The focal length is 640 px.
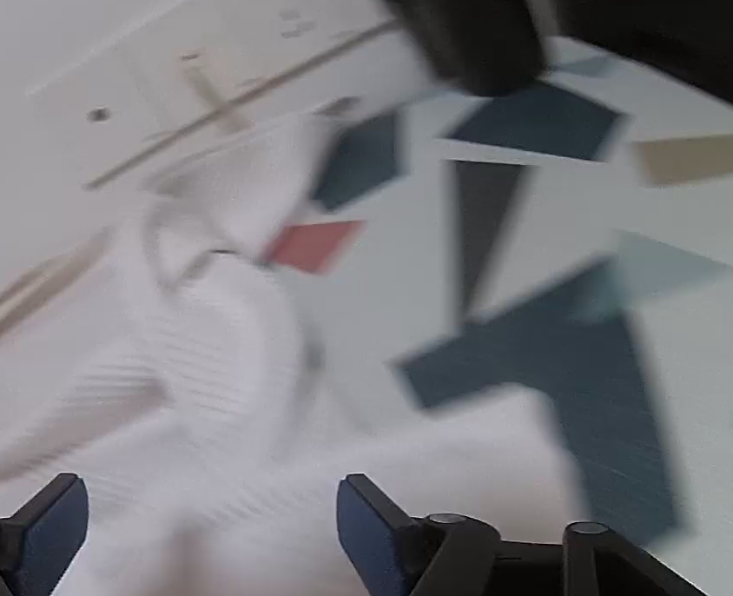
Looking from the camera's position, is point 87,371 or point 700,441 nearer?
point 700,441

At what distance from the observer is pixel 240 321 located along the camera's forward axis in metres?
0.294

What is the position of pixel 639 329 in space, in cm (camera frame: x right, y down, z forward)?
(11.7, 1.2, 26.0)

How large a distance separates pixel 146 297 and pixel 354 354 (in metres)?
0.103

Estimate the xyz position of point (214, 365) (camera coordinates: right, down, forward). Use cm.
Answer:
(-6.7, 3.0, 28.3)

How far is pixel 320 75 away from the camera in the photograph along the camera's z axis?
0.511 meters

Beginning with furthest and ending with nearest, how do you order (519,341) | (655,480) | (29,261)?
(29,261), (519,341), (655,480)

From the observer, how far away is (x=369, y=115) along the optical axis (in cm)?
53.9

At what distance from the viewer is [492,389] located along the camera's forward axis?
0.267 metres

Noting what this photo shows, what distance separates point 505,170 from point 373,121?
16.7 cm

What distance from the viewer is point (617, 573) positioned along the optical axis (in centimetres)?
8.3

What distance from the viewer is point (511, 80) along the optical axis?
462 mm

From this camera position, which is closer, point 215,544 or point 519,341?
point 215,544

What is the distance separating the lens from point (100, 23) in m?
0.441

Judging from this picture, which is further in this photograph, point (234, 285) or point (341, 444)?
point (234, 285)

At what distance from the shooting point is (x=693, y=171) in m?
0.320

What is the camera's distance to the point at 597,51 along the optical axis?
469 millimetres

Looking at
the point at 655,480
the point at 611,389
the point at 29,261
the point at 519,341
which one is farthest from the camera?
the point at 29,261

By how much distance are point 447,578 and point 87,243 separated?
0.483m

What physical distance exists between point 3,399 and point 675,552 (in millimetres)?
420

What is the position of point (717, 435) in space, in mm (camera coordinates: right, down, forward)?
(131, 46, 208)

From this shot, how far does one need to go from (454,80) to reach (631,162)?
21.6 cm

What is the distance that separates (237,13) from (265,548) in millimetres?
407
